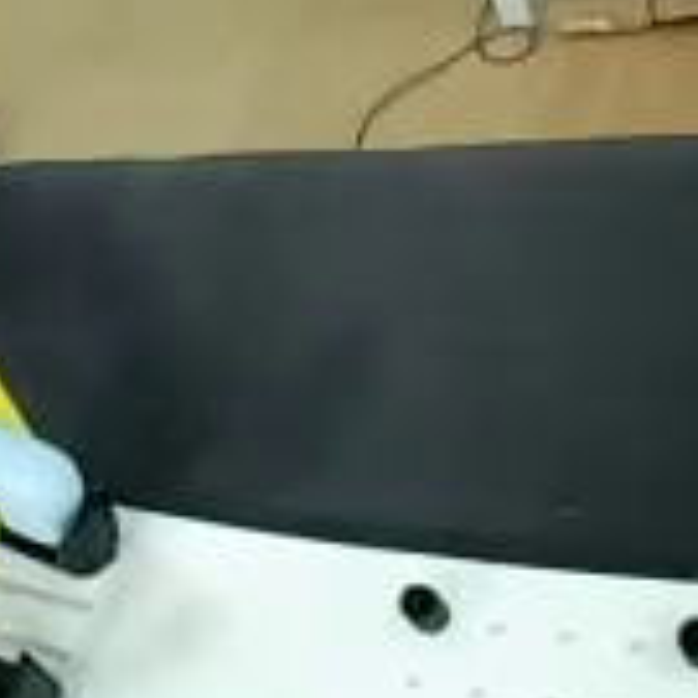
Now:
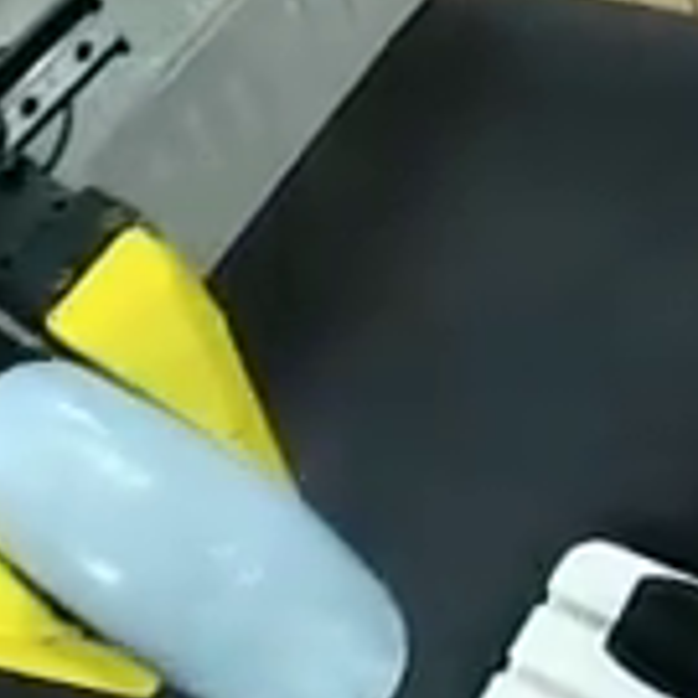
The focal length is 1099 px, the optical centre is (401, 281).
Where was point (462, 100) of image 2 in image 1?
out of view
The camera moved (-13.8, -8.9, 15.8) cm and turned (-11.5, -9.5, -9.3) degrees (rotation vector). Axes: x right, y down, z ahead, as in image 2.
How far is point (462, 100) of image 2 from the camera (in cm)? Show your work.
In image 1: out of view, so can't triangulate
Estimated depth: about 40.0 cm
